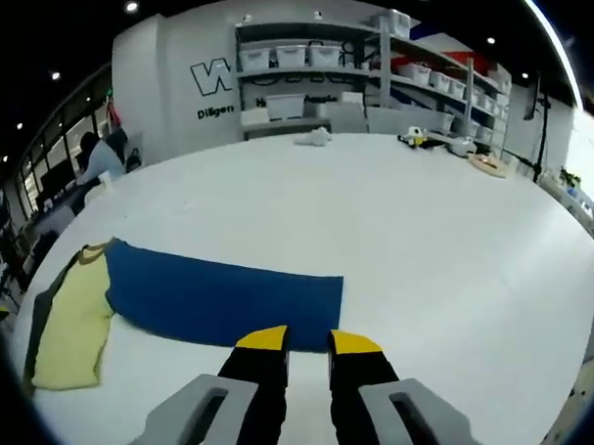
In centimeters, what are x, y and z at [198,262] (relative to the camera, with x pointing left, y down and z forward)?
(13.5, 5.3, 25.5)

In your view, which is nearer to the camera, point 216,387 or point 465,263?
point 216,387

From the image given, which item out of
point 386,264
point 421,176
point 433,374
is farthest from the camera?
point 421,176

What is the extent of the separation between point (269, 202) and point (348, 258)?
0.192m

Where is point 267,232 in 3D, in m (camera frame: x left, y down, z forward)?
(0.044, 0.014, 0.307)

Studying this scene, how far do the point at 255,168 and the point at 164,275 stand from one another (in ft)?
1.284

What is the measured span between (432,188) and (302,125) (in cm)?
213.6

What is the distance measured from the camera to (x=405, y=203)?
1.162 feet

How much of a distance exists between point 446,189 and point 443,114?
2598 millimetres

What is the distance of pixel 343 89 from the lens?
2222 millimetres

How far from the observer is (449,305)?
171 mm

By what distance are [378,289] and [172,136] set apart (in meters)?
2.751

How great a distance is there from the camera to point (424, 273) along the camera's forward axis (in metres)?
0.215

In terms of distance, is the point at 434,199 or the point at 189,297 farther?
the point at 434,199

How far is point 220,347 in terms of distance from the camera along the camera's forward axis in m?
0.160

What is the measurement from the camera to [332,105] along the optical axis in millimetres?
1827

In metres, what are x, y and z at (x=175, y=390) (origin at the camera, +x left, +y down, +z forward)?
(0.114, 0.150, 0.116)

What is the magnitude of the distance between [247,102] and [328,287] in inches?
99.29

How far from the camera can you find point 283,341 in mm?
87

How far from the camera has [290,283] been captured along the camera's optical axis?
8.70 inches

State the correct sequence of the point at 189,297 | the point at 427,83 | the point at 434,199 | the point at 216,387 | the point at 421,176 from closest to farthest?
the point at 216,387
the point at 189,297
the point at 434,199
the point at 421,176
the point at 427,83

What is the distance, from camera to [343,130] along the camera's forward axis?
176.4 cm

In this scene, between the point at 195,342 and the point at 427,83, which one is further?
the point at 427,83
